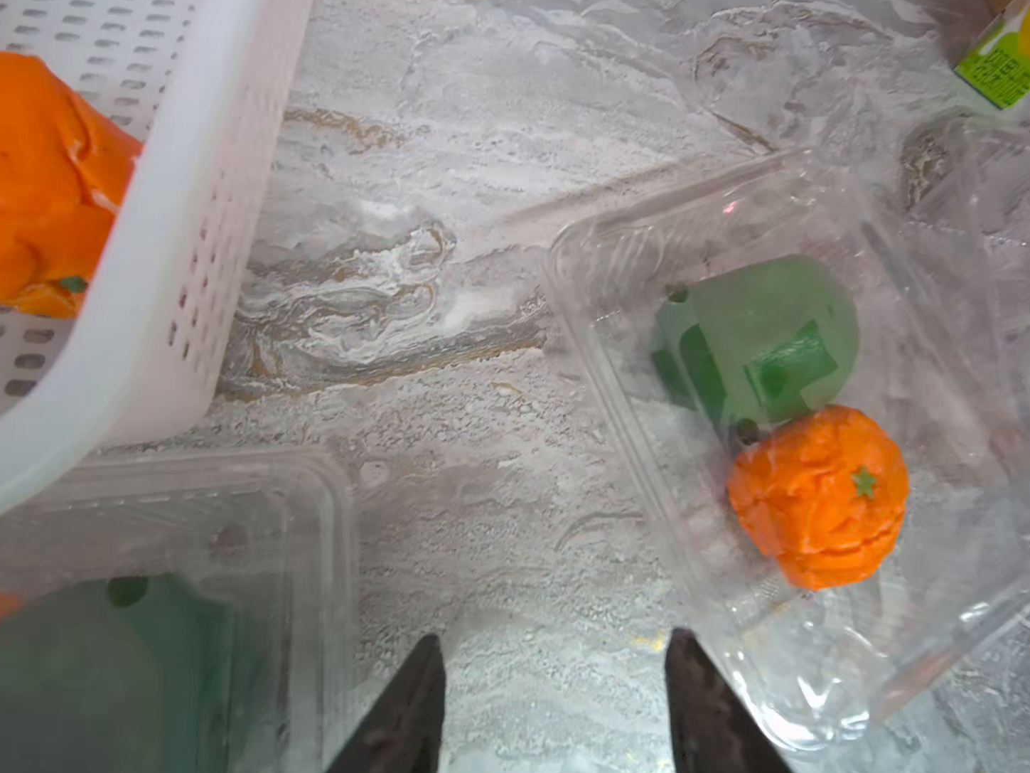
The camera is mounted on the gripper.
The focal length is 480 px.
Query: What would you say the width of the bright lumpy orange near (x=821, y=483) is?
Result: Somewhere near 6.1 cm.
